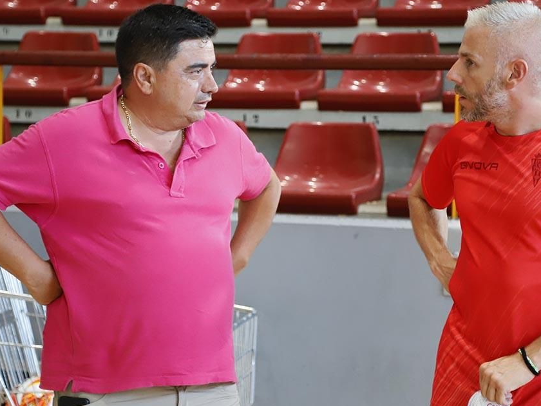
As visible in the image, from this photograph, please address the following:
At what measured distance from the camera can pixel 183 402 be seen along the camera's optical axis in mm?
1852

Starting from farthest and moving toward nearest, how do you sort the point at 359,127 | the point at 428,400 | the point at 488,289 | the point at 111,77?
the point at 111,77, the point at 359,127, the point at 428,400, the point at 488,289

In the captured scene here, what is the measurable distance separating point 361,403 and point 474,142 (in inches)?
60.1

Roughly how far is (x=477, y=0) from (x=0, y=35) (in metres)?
3.12

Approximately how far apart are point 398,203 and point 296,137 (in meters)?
0.80

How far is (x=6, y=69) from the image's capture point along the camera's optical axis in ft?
21.2

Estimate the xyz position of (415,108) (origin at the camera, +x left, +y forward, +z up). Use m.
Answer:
(-0.72, 4.55, 0.47)

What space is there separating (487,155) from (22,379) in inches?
63.6

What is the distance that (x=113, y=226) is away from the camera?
1819mm

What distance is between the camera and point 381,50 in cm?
504

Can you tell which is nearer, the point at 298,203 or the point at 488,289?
the point at 488,289

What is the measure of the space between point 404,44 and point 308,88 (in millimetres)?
568

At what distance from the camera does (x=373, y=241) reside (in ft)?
10.4

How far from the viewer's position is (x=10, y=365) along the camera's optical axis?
265 cm

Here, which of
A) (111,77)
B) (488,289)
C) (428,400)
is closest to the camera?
(488,289)

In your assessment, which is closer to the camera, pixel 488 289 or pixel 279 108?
pixel 488 289

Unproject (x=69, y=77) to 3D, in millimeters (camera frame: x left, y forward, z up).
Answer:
(1247, 5821, 780)

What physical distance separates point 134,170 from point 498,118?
729mm

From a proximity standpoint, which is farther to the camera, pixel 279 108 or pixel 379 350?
pixel 279 108

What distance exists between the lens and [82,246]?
6.01 feet

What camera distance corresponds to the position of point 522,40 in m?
1.75

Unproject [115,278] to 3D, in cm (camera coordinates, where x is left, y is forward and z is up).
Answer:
(30, 182, -15)

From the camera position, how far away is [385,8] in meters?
5.38
